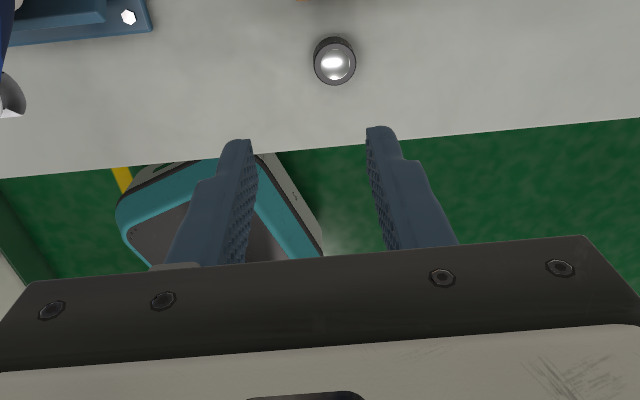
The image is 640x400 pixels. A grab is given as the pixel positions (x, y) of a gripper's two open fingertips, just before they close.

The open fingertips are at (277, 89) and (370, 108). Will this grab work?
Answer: No

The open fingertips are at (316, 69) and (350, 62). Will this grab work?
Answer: No

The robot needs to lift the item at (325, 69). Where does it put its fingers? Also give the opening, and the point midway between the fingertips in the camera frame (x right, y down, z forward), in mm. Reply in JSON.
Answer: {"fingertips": [[299, 67], [368, 50]], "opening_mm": 53, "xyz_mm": [10, -108, 305]}

